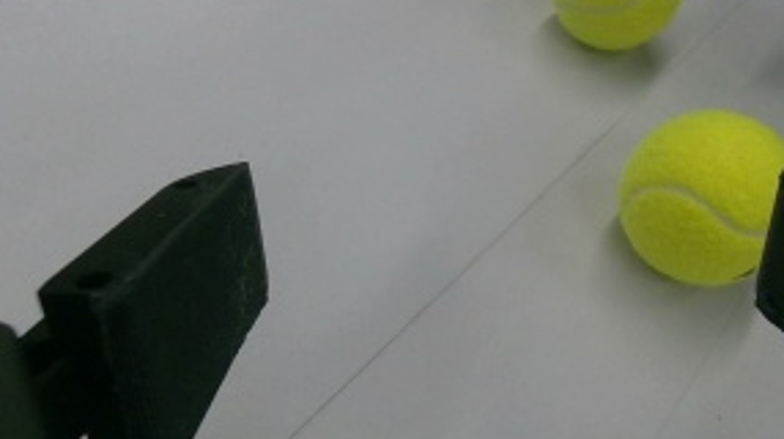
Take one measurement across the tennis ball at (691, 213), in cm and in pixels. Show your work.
Real span ≈ 6.2 cm
Endpoints: (671, 274), (727, 111)
Span in the image = √((727 - 671)² + (274 - 111)²) = 172 px
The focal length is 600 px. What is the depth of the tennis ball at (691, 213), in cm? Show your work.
Distance from the camera = focal length · real span / span in the image = 600 · 6.2 / 172 = 21.6 cm
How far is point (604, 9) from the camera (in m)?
0.283
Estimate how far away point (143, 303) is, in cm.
6.8
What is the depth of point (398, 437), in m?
0.193
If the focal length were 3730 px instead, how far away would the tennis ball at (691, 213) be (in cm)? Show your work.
Distance from the camera = focal length · real span / span in the image = 3730 · 6.2 / 172 = 134.5 cm
